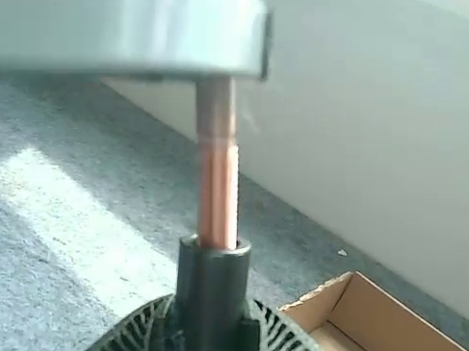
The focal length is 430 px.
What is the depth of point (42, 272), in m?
0.305
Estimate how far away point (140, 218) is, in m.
0.401
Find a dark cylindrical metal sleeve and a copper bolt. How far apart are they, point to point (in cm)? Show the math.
Dark cylindrical metal sleeve: at (213, 276), depth ≈ 10.8 cm
Copper bolt: at (217, 141), depth ≈ 10.4 cm
Gap across the image ≈ 3.3 cm
Depth gap = 10.8 - 10.4 = 0.4 cm
Distance = sqrt(gap across the image^2 + depth gap^2) = sqrt(3.3^2 + 0.4^2) = 3.3 cm
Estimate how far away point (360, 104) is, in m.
0.458
